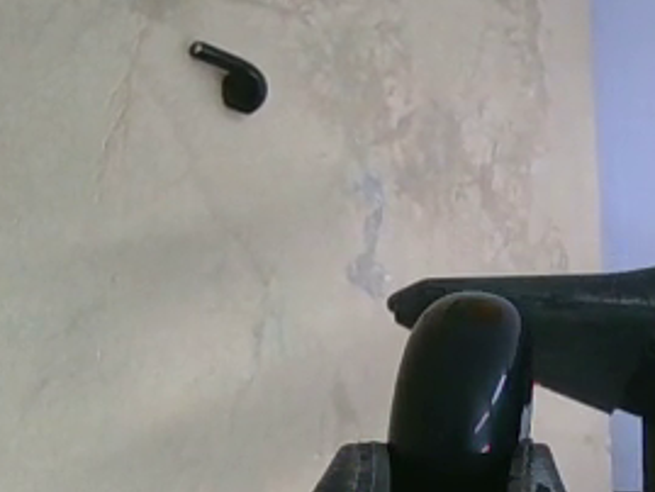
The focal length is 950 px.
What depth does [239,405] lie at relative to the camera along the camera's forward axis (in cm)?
35.4

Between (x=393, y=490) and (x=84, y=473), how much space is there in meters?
0.18

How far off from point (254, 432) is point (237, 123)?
0.373ft

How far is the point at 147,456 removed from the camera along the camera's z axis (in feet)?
1.03

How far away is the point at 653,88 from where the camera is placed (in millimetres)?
712

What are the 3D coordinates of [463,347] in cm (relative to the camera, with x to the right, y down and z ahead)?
(2.1, 1.5, 14.4)

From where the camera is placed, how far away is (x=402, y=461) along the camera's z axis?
13.7 centimetres

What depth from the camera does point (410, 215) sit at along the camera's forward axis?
0.47 meters

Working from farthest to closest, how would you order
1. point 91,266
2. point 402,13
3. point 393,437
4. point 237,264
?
point 402,13
point 237,264
point 91,266
point 393,437

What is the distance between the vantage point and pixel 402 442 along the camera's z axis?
13.8 centimetres

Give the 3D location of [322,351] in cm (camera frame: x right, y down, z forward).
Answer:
(-0.1, 4.4, 39.9)

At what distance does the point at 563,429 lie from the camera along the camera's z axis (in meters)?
0.64

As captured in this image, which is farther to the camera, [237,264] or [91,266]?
[237,264]

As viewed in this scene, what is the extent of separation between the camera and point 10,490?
273mm

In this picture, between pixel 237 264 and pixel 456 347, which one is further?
pixel 237 264

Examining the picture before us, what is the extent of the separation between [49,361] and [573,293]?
170 mm

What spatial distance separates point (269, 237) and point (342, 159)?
63 millimetres

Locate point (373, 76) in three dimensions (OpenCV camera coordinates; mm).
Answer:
(22, -77, 440)

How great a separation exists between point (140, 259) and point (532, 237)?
340 mm

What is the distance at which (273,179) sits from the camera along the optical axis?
1.231 ft

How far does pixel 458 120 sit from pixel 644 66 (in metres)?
0.28

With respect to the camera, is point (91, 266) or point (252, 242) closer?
point (91, 266)

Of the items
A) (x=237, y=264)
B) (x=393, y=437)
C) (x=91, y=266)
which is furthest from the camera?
(x=237, y=264)
